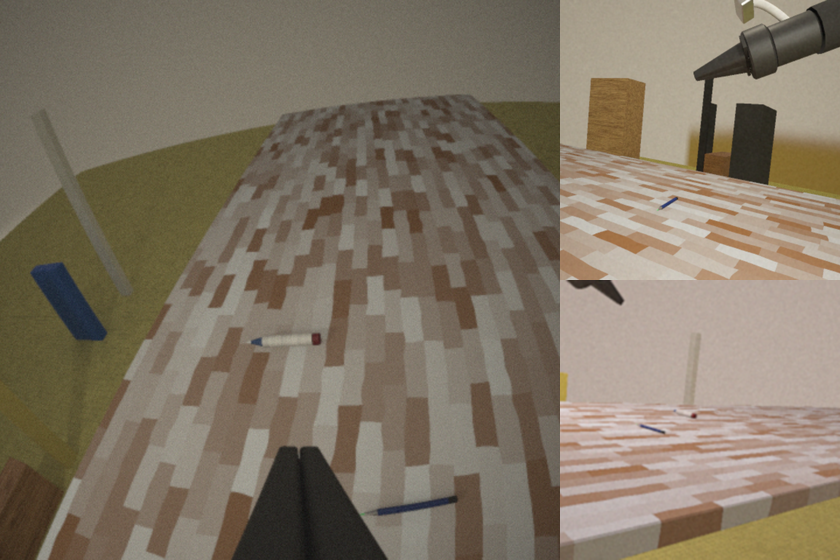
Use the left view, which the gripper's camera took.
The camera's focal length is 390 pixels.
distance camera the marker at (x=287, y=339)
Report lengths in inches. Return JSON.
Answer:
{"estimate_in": 20.1}
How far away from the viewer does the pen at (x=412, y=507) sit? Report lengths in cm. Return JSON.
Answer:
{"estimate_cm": 30.7}
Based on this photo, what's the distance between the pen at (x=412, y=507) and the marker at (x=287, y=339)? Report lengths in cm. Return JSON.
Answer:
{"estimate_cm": 26.9}
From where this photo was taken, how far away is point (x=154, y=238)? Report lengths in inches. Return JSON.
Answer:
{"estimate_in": 108.9}
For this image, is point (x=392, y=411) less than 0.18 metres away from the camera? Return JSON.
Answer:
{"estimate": false}
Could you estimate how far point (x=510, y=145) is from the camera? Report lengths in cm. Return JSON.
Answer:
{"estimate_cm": 87.5}
